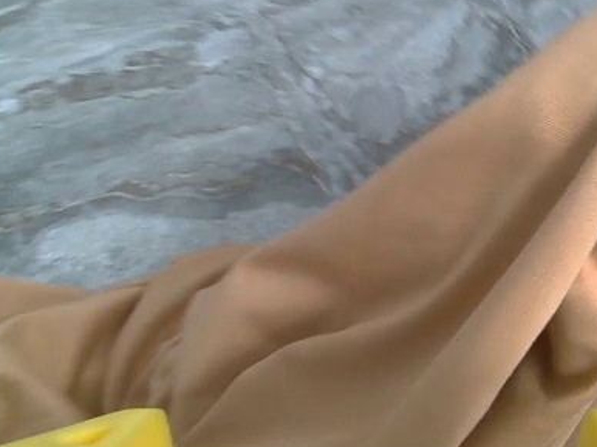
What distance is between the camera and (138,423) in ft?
0.29

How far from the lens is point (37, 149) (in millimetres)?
376

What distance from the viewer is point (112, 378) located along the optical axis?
262mm

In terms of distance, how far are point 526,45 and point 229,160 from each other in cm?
27.8

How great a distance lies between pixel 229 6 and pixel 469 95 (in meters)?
0.20

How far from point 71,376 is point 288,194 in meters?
0.16

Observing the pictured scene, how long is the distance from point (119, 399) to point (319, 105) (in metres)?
0.24

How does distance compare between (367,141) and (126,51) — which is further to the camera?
(126,51)

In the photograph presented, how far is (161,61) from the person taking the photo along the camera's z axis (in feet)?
1.42

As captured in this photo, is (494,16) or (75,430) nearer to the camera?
(75,430)

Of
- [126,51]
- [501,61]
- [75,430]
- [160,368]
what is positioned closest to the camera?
[75,430]

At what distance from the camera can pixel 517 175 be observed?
0.12 m

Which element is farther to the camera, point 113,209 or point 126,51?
point 126,51

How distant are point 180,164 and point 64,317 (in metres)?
0.13

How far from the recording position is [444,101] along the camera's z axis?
17.18 inches

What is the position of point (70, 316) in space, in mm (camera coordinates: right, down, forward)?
(-102, 42, 286)

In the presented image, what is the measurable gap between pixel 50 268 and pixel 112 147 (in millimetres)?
88

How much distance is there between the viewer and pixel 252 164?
38.4cm

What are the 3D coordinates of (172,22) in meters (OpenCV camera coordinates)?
(-0.092, -0.149, 0.459)

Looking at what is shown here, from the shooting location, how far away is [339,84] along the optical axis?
43.6 centimetres

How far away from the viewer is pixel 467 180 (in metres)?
0.14

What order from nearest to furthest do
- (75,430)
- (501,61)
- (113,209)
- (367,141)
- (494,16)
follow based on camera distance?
1. (75,430)
2. (113,209)
3. (367,141)
4. (501,61)
5. (494,16)

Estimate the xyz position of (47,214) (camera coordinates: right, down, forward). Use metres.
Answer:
(-0.137, -0.005, 0.349)
